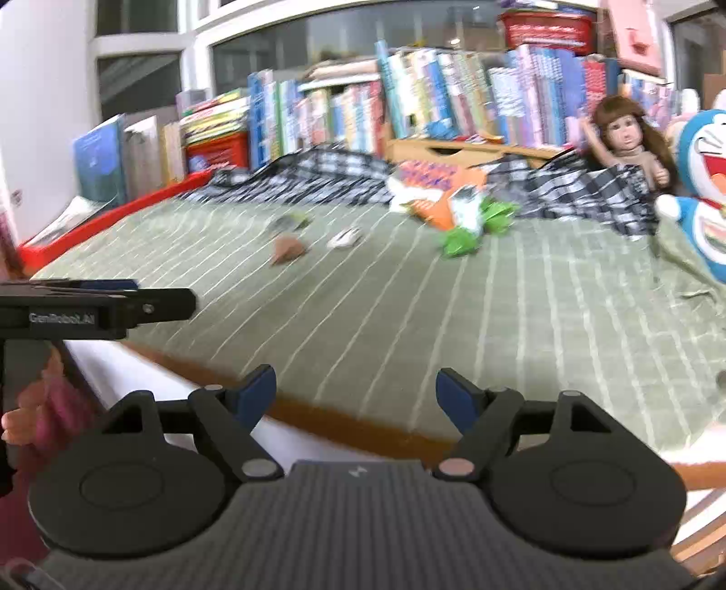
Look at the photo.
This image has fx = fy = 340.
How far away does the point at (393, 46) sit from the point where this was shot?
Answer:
82.9 centimetres
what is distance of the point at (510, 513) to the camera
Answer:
4.2 centimetres
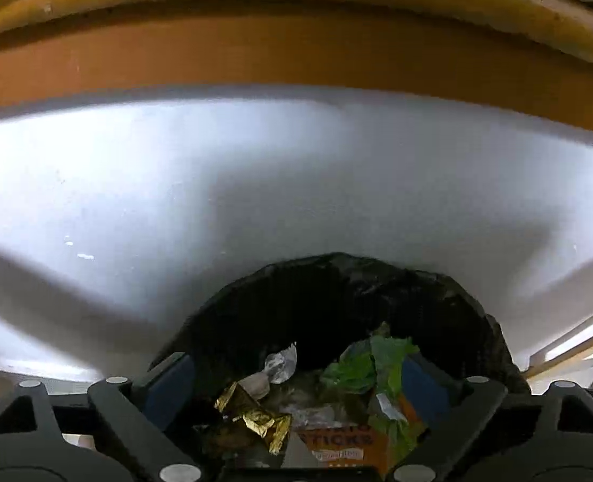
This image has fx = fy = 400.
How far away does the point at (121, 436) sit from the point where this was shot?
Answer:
6.7 centimetres
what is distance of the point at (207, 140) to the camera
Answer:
20.8 centimetres
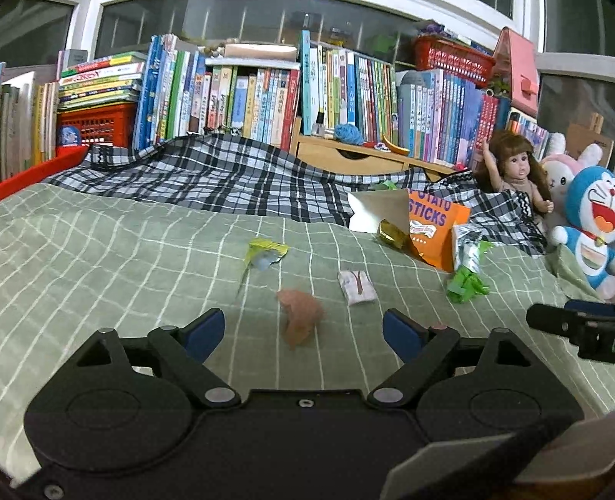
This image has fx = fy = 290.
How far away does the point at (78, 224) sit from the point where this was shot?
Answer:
25.3 centimetres
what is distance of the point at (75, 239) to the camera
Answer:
24.1 centimetres
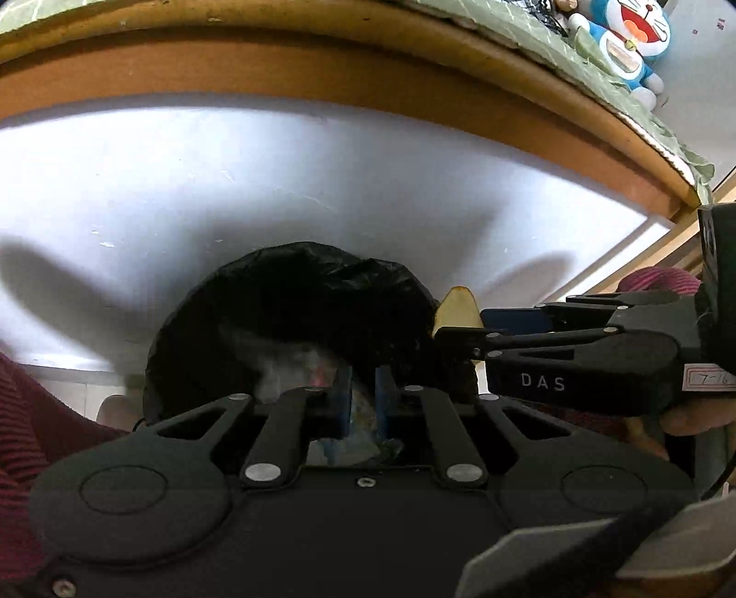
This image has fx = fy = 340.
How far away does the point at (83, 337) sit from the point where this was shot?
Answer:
38.4 centimetres
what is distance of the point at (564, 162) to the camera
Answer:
23.4 centimetres
